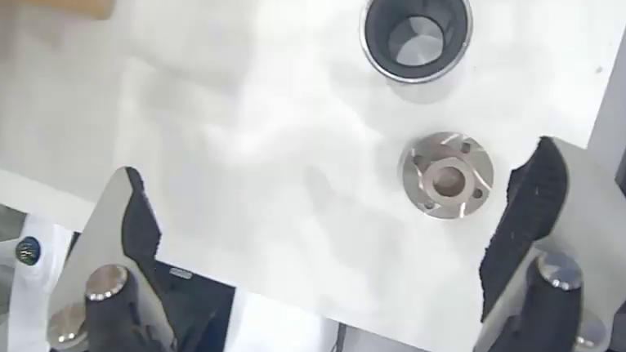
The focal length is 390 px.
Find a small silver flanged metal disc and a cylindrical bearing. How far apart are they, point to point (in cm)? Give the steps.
Small silver flanged metal disc: at (448, 173), depth ≈ 23.8 cm
Cylindrical bearing: at (415, 33), depth ≈ 24.1 cm
Gap in the image plane ≈ 8.9 cm
Depth gap = 24.1 - 23.8 = 0.3 cm
Straight-line distance = √(gap in the image plane² + depth gap²) = √(8.9² + 0.3²) = 8.9 cm
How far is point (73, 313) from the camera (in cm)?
7.8
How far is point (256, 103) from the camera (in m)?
0.278
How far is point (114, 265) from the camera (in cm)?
8.3
